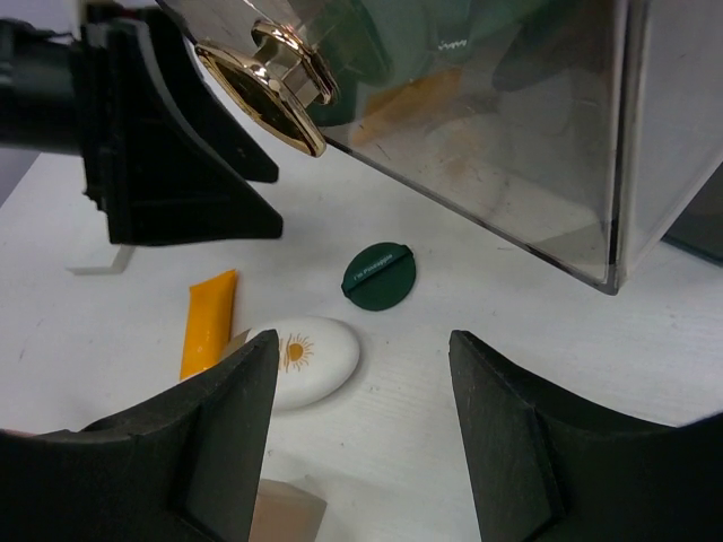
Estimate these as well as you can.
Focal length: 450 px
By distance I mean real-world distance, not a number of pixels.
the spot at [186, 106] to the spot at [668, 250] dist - 29.9 centimetres
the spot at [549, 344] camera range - 24.0 centimetres
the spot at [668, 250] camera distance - 23.8 centimetres
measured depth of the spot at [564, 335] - 23.9 centimetres
